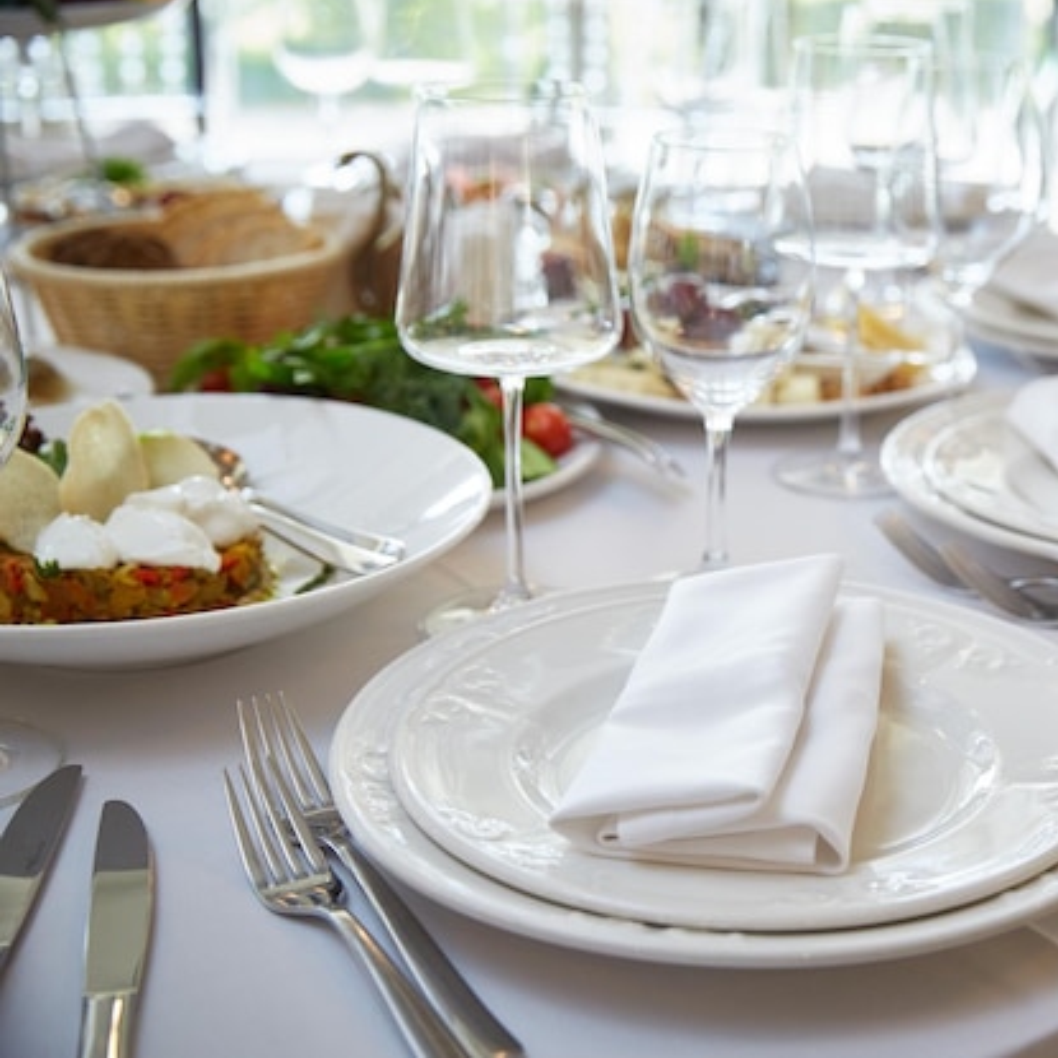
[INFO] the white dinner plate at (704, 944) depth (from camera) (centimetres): 81.7
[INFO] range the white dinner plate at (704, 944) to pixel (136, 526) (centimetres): 33.0
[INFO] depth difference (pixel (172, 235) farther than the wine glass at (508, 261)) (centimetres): 39.0
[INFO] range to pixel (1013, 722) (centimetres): 95.1
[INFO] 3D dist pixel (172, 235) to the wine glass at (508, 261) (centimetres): 45.6
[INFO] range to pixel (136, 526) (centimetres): 101.7
